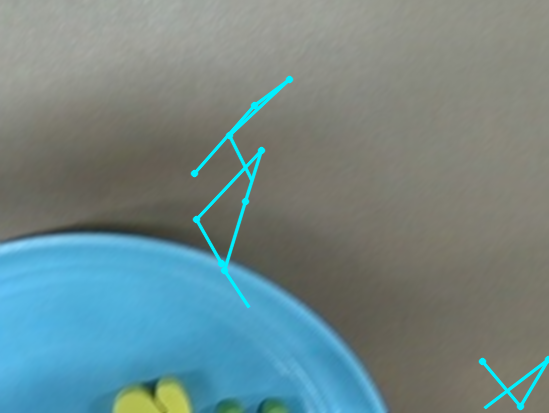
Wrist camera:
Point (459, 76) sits 23.9cm from the camera.
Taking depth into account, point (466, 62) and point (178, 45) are 8.6cm apart.
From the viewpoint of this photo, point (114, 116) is 22.0cm away.
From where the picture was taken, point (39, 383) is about 22.4cm away.
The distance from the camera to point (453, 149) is 24.2cm.
